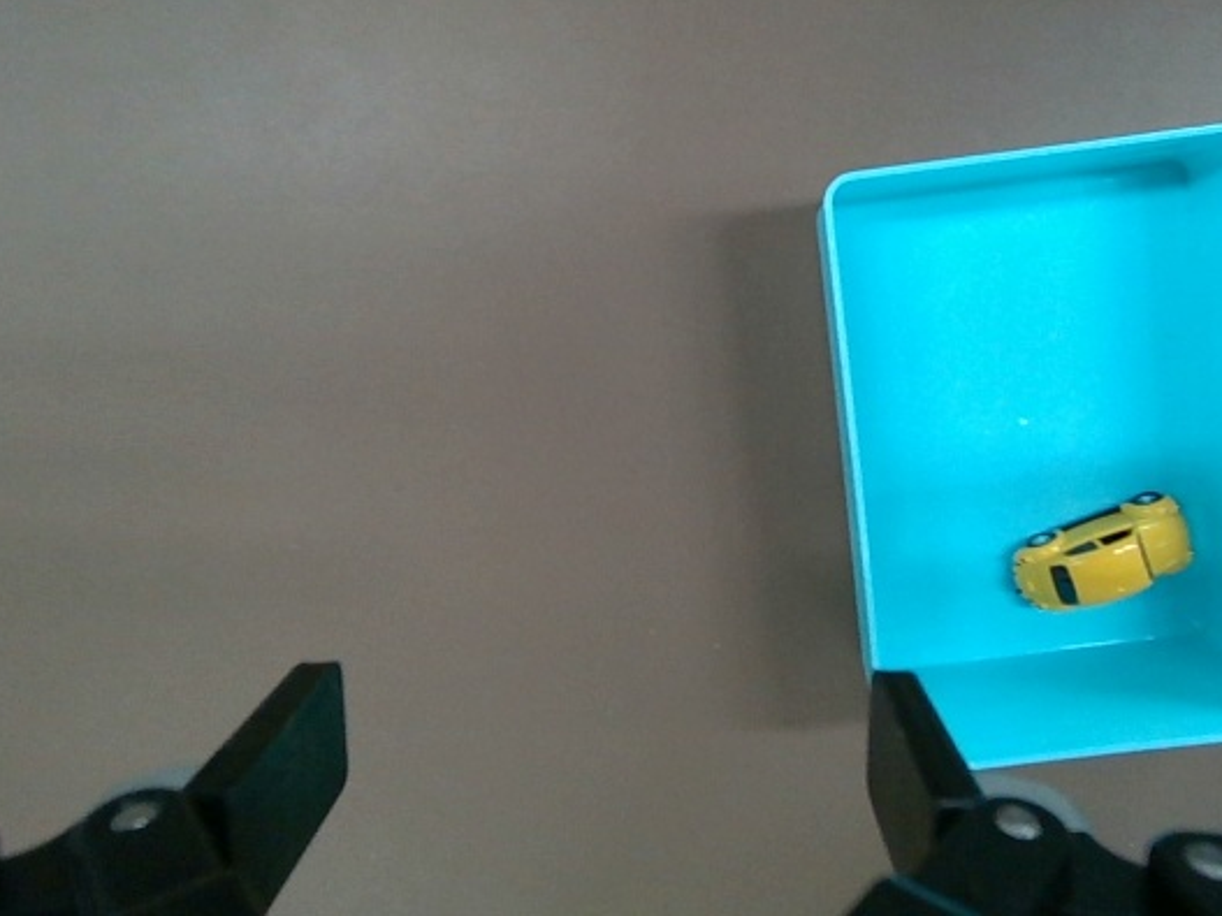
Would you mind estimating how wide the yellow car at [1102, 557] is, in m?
0.050 metres
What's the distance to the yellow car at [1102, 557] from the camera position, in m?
0.524 metres
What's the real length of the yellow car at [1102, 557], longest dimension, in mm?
105 millimetres
